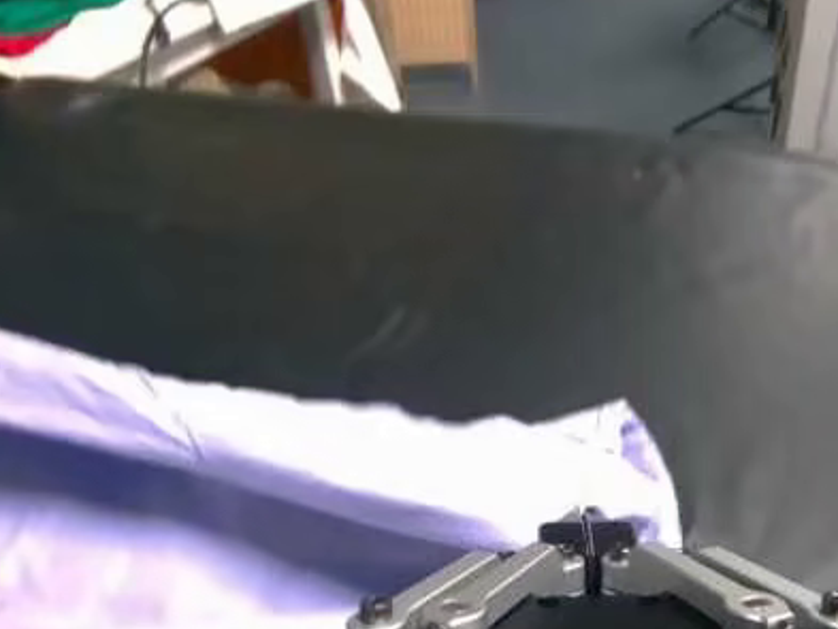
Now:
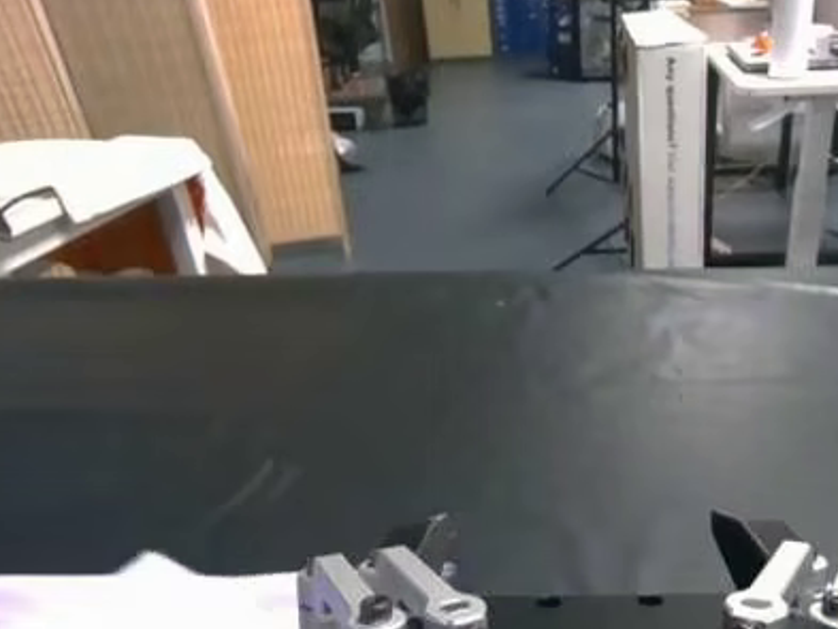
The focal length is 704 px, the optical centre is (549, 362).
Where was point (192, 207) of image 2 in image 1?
[332, 24]
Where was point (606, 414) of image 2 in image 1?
[733, 313]
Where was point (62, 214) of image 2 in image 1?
[214, 22]
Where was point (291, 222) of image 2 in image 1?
[421, 41]
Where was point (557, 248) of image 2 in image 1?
[694, 100]
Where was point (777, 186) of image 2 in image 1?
out of view
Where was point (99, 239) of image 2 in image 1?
[245, 51]
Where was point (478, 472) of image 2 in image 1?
[598, 353]
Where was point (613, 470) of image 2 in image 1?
[731, 372]
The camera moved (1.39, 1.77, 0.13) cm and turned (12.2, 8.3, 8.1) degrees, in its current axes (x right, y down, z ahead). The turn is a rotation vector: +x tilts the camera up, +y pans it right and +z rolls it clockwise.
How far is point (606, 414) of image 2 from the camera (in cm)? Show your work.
Same point in image 1: (733, 313)
Lens distortion: small
Without the rotation = (733, 313) rotated by (-12.2, -8.3, -8.1) degrees = (630, 445)
Disparity in y = 445 − 414 = 31 px
Pixels from centre = 445 − 362 = 83 px
Depth = (focal length × move down − pixels from centre × move ahead) / disparity = (704 × 1.77 − 83 × 0.13) / 31 = (1246.08 − 10.79) / 31 = 1235.29 / 31 = 39.8 cm
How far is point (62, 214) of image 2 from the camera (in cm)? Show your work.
Same point in image 1: (214, 22)
Lens distortion: small
Without the rotation = (214, 22) rotated by (-12.2, -8.3, -8.1) degrees = (73, 228)
Disparity in y = 228 − 214 = 14 px
Pixels from centre = 228 − 362 = -134 px
Depth = (focal length × move down − pixels from centre × move ahead) / disparity = (704 × 1.77 − (-134) × 0.13) / 14 = (1246.08 − (-17.42)) / 14 = 1263.5 / 14 = 90.2 cm
